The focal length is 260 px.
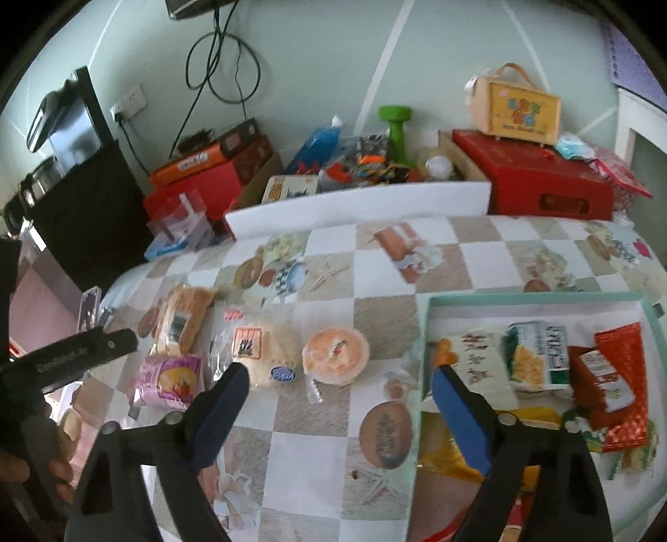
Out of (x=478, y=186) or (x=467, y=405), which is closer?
(x=467, y=405)

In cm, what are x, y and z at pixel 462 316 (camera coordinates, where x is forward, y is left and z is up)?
(20.7, -11.0, -2.0)

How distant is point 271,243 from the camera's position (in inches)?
13.13

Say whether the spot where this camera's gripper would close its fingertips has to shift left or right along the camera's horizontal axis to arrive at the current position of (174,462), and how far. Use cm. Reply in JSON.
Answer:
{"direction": "left", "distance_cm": 4.4}

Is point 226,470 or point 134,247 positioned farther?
point 134,247

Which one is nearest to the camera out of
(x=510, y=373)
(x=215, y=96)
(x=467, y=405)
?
(x=467, y=405)

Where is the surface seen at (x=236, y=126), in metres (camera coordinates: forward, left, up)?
(0.440, 0.220, 0.363)

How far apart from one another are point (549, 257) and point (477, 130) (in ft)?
1.37

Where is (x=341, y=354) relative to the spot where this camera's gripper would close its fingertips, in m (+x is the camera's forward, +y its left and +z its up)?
(0.049, -0.002, -0.006)

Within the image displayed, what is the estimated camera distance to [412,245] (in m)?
0.28

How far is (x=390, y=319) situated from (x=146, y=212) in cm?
64.5

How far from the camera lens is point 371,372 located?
200mm

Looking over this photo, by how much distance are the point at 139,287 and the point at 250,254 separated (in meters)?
0.22

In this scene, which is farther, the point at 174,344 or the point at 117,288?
the point at 117,288

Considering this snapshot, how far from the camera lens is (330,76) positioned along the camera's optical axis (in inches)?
16.43

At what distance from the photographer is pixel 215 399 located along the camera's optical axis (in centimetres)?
7.5

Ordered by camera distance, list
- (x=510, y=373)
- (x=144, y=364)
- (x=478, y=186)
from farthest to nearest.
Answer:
(x=478, y=186), (x=144, y=364), (x=510, y=373)

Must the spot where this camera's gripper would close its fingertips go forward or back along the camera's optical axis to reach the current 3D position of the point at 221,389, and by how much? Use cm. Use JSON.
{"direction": "back", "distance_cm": 4.9}

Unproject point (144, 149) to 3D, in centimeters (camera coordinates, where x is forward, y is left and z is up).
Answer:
(52.8, 59.5, 44.5)

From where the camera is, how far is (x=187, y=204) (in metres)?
0.47

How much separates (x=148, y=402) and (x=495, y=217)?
1.521 ft

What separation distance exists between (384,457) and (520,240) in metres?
0.28

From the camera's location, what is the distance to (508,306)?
19.0 centimetres

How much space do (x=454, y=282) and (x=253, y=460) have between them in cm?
24.3

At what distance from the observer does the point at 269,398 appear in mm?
199

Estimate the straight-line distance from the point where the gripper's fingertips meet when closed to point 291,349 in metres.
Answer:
0.07

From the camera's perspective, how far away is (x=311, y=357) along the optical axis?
18.1cm
